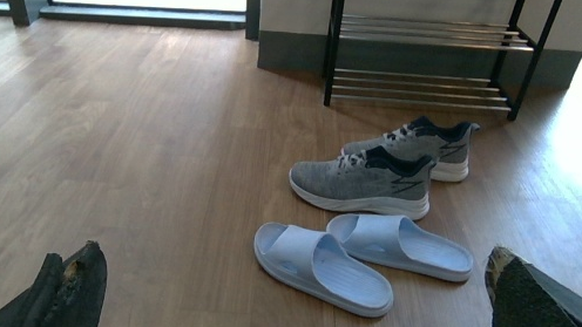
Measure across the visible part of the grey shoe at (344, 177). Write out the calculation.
Physical span ≈ 24.9 cm
Edges: (290, 172), (428, 185)
Span in the image = √((428 - 290)² + (185 - 172)²) = 139 px
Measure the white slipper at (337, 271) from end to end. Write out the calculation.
Physical span ≈ 22.5 cm
Edges: (255, 237), (392, 295)
Span in the image = √((392 - 255)² + (295 - 237)²) = 149 px
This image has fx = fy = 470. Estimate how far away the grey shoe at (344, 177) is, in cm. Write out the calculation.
Distance = focal length · physical span / span in the image = 470 · 24.9 / 139 = 84.2 cm
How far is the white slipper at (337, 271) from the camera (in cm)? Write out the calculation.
Distance = focal length · physical span / span in the image = 470 · 22.5 / 149 = 71.0 cm
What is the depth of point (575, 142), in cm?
105.8
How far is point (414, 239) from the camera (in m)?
0.748
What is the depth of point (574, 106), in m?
1.210
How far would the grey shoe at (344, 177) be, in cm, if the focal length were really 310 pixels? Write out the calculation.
Distance = focal length · physical span / span in the image = 310 · 24.9 / 139 = 55.5 cm
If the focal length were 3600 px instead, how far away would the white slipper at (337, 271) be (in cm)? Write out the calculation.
Distance = focal length · physical span / span in the image = 3600 · 22.5 / 149 = 543.6 cm
